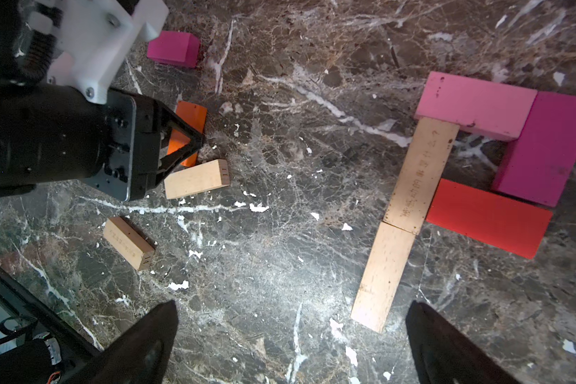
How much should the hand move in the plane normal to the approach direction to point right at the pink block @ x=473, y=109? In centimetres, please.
To line the gripper up with the pink block @ x=473, y=109 in its own frame, it should move 11.9 cm to the right and 5.7 cm up.
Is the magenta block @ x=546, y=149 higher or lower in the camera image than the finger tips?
The magenta block @ x=546, y=149 is higher in the camera image.
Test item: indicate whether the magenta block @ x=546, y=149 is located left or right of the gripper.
I'd say right.
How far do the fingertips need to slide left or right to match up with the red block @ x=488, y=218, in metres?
Roughly 0.126 m to the right.
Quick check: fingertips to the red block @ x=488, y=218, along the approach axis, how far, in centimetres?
Looks like 6.3 cm.
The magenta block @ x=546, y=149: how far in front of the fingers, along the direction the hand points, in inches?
Around 2.8 in forward.
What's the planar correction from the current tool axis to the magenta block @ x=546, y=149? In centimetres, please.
Move 15.2 cm to the right and 4.0 cm up.
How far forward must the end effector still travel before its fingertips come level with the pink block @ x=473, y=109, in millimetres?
95 mm ahead.
